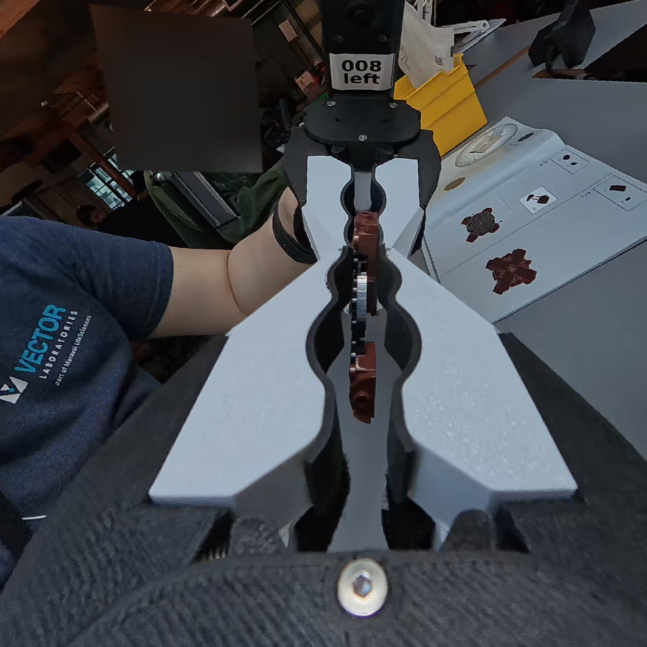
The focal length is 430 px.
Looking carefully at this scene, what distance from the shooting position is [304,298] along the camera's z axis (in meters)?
0.108

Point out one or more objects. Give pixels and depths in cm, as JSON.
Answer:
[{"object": "assembly", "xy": [361, 374], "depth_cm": 13.8}, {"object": "open instruction booklet", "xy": [540, 219], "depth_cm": 33.9}]

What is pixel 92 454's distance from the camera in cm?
39.2

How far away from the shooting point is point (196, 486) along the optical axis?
70mm

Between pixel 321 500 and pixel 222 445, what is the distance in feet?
0.065

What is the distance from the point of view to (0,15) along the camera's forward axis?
432.5 cm

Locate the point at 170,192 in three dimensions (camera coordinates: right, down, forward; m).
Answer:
(-0.316, -0.286, 0.936)

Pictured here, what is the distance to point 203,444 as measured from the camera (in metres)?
0.076

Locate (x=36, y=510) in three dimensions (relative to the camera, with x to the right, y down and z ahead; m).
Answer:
(-0.202, 0.130, 0.348)

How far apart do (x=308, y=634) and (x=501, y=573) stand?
0.076ft

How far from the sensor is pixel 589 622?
47 mm

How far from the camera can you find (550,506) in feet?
0.203

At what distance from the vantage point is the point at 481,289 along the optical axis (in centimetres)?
32.8
